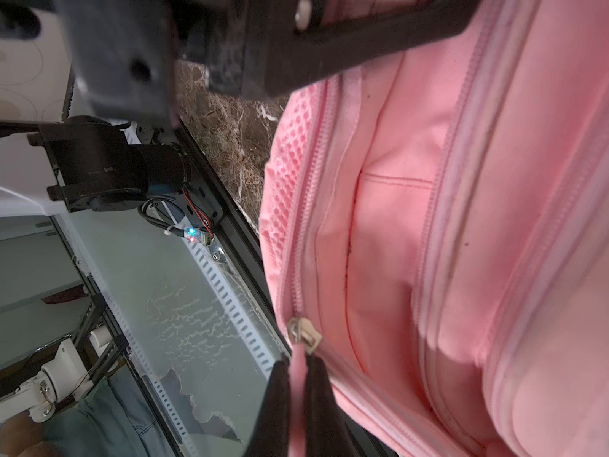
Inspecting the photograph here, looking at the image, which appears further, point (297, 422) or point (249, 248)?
point (249, 248)

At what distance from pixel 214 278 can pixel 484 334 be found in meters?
0.352

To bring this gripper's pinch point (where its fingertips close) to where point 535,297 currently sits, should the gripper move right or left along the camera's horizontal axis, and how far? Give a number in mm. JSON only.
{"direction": "right", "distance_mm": 86}

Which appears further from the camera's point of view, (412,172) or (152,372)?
(152,372)

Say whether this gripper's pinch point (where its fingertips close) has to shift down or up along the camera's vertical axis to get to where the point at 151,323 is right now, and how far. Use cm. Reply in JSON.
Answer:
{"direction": "down", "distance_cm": 13.4}

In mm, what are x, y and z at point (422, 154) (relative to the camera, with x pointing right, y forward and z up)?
(50, 111, 29)

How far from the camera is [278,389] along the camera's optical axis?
2.97 inches

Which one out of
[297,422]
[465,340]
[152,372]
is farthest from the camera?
[152,372]

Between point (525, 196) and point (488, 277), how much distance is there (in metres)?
0.033

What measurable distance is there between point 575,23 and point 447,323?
107mm

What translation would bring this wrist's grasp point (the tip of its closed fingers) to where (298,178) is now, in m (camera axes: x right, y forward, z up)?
(0.000, 0.006, 0.068)

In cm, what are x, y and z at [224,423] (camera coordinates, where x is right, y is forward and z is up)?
(-14.7, 46.8, -33.4)

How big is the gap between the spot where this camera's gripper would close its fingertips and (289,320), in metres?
0.020

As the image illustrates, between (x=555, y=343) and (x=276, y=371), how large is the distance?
10.1cm

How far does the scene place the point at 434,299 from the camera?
0.121 metres

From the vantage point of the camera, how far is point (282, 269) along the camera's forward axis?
112 millimetres

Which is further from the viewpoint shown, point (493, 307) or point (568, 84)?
point (493, 307)

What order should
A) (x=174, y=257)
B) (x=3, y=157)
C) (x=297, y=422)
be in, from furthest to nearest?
(x=174, y=257) → (x=3, y=157) → (x=297, y=422)

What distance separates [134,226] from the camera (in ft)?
1.550

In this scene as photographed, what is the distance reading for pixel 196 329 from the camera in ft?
1.463

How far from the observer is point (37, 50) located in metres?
0.411

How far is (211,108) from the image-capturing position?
0.324 meters

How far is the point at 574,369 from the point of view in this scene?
0.096m

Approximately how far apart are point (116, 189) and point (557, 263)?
31.2 centimetres

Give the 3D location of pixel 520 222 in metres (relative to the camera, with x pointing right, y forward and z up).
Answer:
(0.076, 0.092, 0.002)

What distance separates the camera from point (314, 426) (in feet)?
0.210

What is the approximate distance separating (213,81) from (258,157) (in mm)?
250
